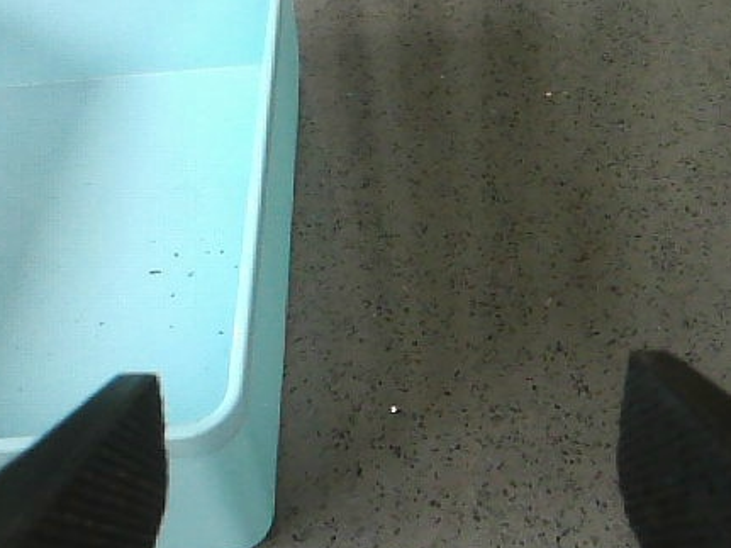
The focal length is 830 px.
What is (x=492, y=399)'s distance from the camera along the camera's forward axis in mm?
351

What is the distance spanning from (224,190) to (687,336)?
24.2cm

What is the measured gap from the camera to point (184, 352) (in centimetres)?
38.2

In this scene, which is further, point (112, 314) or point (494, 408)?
point (112, 314)

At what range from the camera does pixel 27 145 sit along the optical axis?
0.488 meters

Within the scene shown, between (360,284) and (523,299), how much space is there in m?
0.077

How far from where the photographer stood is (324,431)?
35.1 centimetres

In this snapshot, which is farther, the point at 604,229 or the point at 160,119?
the point at 160,119

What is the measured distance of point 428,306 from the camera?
0.385 meters

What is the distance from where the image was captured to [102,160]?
47.2cm

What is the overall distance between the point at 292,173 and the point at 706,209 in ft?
0.690

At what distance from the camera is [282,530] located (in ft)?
1.075

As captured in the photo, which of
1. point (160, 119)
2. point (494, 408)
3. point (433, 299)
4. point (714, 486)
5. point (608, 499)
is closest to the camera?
point (714, 486)

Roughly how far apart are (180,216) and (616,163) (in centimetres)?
22.9

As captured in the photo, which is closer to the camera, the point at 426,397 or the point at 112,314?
the point at 426,397

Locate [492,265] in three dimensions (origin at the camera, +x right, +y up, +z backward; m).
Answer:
(0.061, 0.004, -0.395)

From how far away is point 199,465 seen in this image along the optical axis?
0.256m

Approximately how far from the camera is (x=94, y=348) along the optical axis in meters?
0.389

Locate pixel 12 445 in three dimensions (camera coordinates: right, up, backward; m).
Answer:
(-0.097, -0.047, -0.243)

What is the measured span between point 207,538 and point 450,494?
91mm

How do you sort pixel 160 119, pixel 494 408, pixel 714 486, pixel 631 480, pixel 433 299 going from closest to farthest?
pixel 714 486 → pixel 631 480 → pixel 494 408 → pixel 433 299 → pixel 160 119

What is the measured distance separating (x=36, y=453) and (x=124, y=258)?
0.343 metres

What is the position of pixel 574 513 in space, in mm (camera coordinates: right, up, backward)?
(78, -89, -317)
